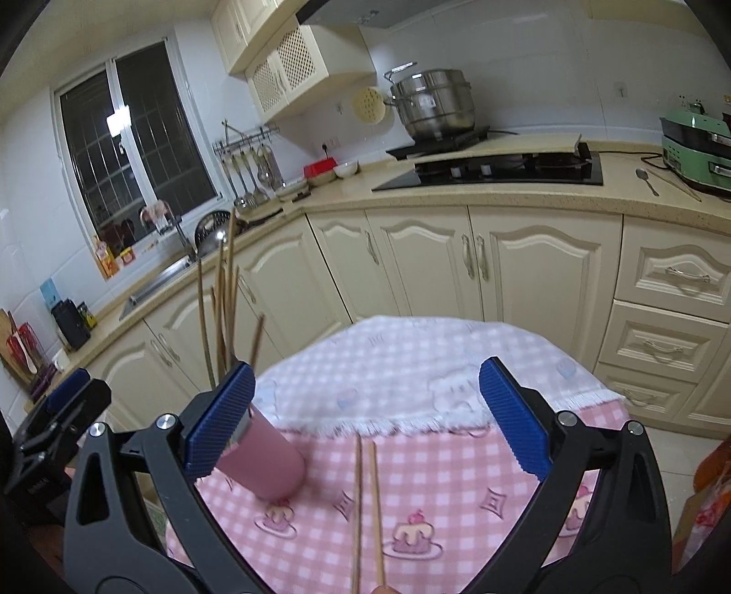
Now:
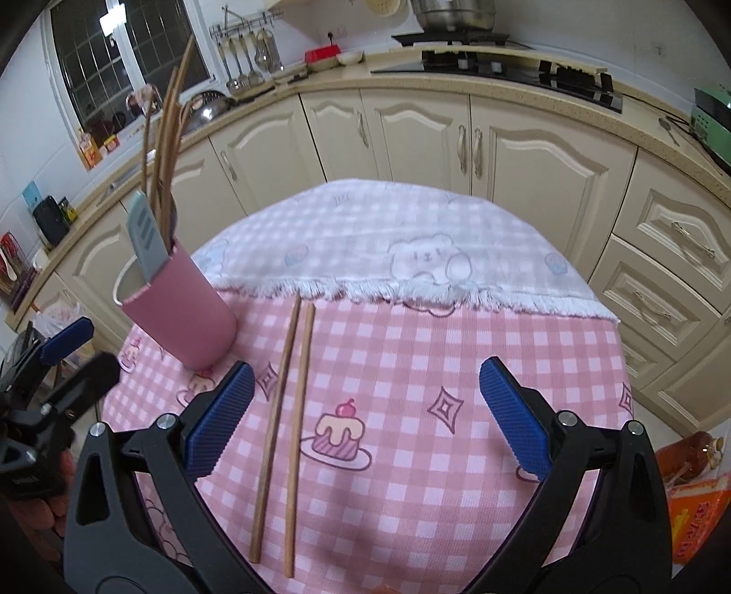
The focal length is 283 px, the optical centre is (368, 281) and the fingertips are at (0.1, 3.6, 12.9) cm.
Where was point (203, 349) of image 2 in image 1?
[276, 483]
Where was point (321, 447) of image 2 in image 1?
[400, 548]
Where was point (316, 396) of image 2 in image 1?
[390, 512]
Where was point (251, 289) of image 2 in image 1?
[312, 430]
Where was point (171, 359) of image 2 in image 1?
[242, 490]
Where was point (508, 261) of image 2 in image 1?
[527, 377]
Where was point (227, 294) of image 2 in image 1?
[288, 434]
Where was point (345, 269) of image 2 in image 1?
[394, 408]
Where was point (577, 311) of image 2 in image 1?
[587, 403]
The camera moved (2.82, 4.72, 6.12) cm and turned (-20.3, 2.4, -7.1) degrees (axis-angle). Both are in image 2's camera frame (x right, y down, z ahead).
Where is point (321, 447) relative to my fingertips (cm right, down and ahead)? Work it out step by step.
Same point in image 1: (400, 548)
Lens distortion: too large to triangulate
Estimated depth ≈ 17.4 cm
Right of the camera ≈ -3.3 cm
Down from the camera ≈ 11.8 cm
Offset = (right, down, depth) − fingertips = (-3.3, 11.8, 17.4) − (0.1, 3.6, 12.9) = (-3.4, 8.2, 4.5) cm
Between the fingers? no
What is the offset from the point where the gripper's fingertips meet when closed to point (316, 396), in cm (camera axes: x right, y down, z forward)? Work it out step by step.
Same point in image 1: (390, 512)
Lens distortion: large, but it has little effect on this depth
Corrected for the turn = (390, 512) rotated by (20.3, -2.4, 7.1) degrees = (357, 378)
Parallax in x = 357 − 316 = 41 px
Pixels from centre = 357 − 368 = -11 px
Depth = (focal length × move right − pixels from centre × move ahead) / parallax = (283 × 2.82 − (-11) × 6.12) / 41 = (798.06 − (-67.32)) / 41 = 865.38 / 41 = 21.1 cm
Right of the camera ≈ -4.1 cm
Down from the camera ≈ 9.2 cm
Offset = (right, down, depth) − fingertips = (-4.1, 9.2, 21.1) − (0.1, 3.6, 12.9) = (-4.2, 5.6, 8.2) cm
Between the fingers? no
